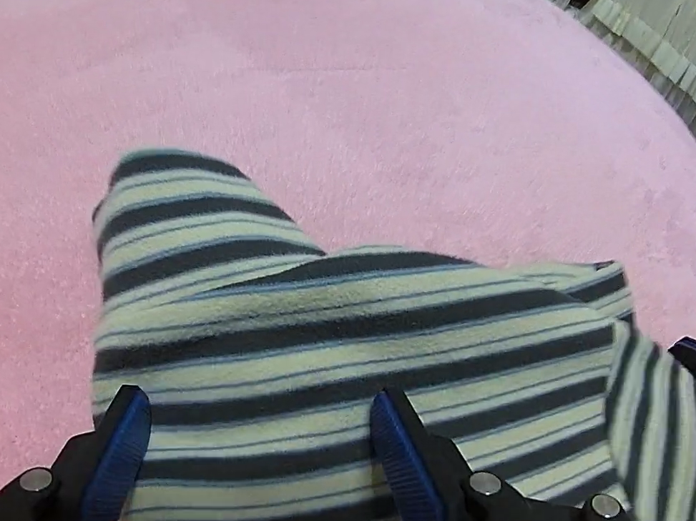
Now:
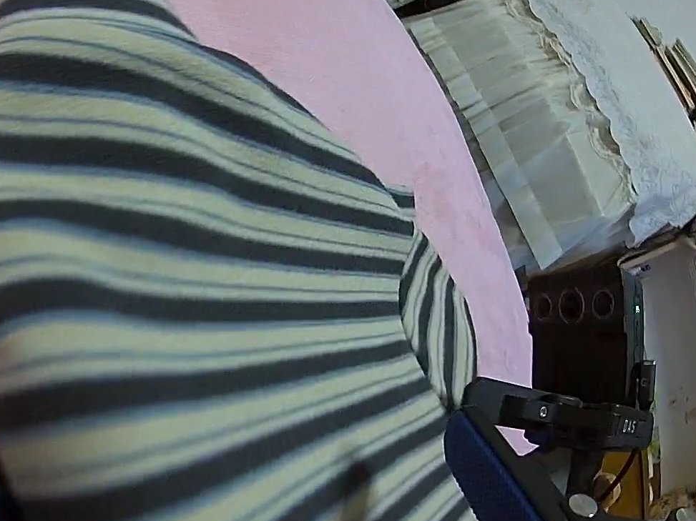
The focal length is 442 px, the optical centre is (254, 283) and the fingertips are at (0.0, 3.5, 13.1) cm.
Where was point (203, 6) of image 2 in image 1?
[335, 143]
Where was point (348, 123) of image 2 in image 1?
[538, 198]
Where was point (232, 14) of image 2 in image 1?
[372, 134]
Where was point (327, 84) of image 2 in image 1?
[502, 160]
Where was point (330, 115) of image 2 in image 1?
[514, 200]
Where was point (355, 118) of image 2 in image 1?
[548, 183]
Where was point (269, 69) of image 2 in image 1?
[428, 186]
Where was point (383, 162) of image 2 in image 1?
[591, 225]
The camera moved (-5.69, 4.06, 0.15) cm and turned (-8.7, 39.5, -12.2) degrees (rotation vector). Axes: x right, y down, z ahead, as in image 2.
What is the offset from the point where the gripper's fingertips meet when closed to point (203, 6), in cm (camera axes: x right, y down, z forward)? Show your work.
In image 1: (335, 143)
Lens distortion: too large to triangulate
Depth ~ 23.4 cm
Right of the camera ~ -3.2 cm
Down from the camera ~ -17.3 cm
From the fingertips = (right, down, depth) - fingertips = (-3.2, -17.3, 23.4) - (0.0, 3.5, 13.1) = (-3.2, -20.8, 10.3) cm
Would closing now pinch that exact spot? no
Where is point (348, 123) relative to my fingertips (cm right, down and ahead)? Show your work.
In image 1: (538, 198)
Lens distortion: too large to triangulate
Depth ~ 31.3 cm
Right of the camera ~ 7.1 cm
Down from the camera ~ -12.1 cm
From the fingertips = (right, down, depth) - fingertips = (7.1, -12.1, 31.3) - (0.0, 3.5, 13.1) = (7.1, -15.6, 18.2) cm
Would closing now pinch that exact spot? no
